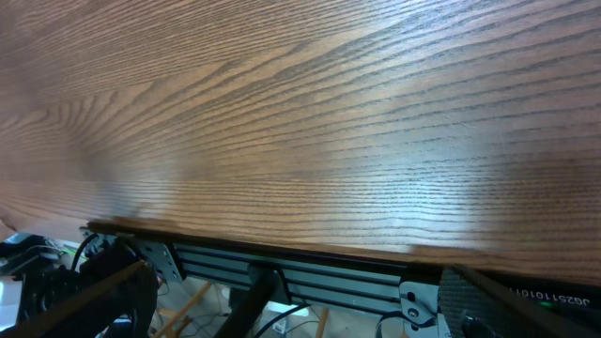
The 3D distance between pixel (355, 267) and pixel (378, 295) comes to 0.034 m.
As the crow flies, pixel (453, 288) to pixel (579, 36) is 0.172 m.
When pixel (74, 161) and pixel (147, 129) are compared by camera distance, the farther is pixel (74, 161).
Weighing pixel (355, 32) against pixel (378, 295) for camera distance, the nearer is pixel (355, 32).
